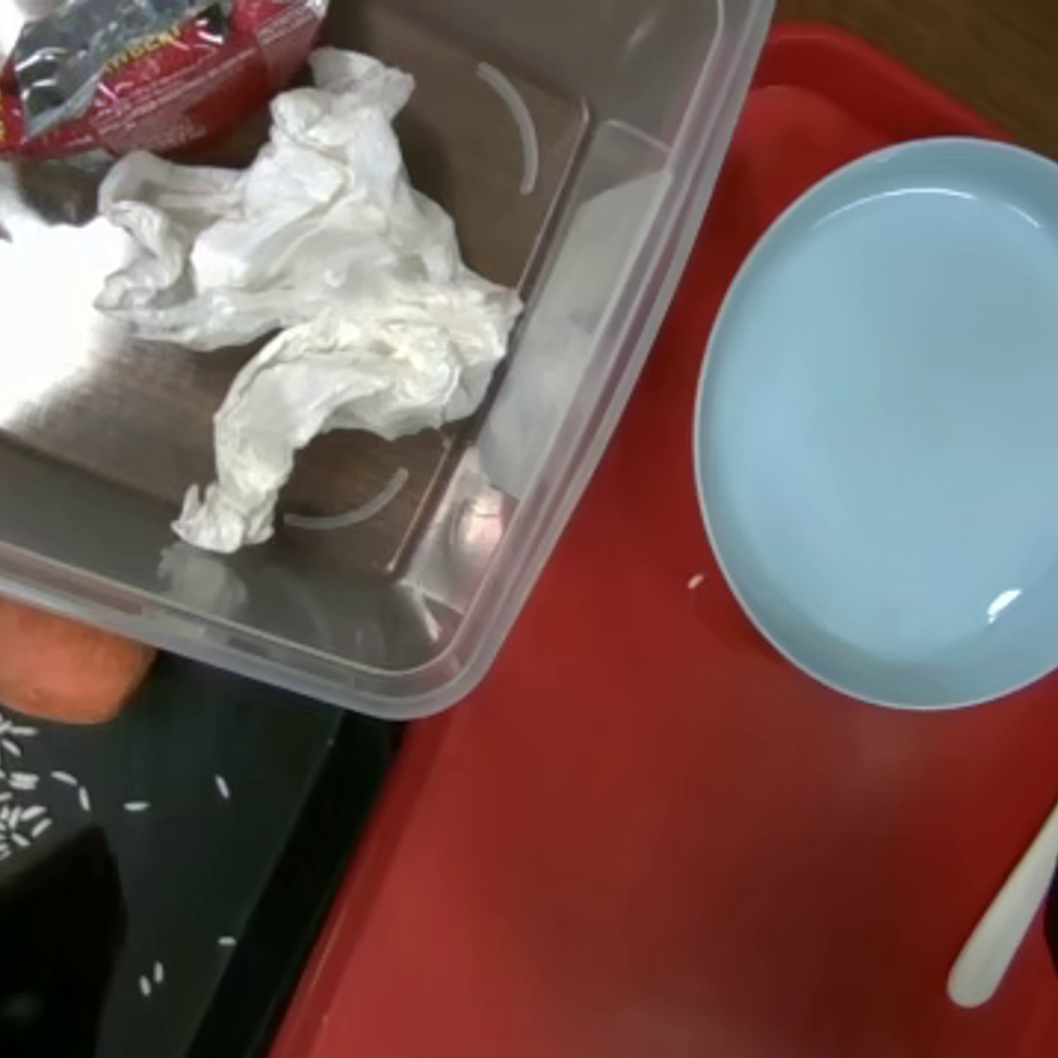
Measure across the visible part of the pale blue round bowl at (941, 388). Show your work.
Physical size: about 18.6 cm
Opposite edges: (939, 140), (939, 707)
Apparent size = 707 - 140 = 567 px
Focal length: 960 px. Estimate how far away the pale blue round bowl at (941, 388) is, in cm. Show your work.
Distance = focal length * physical size / apparent size = 960 * 18.6 / 567 = 31.5 cm
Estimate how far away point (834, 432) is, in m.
0.321
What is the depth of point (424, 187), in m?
0.278
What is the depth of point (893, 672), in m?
0.330
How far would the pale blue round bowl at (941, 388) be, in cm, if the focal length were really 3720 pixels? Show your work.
Distance = focal length * physical size / apparent size = 3720 * 18.6 / 567 = 122.0 cm
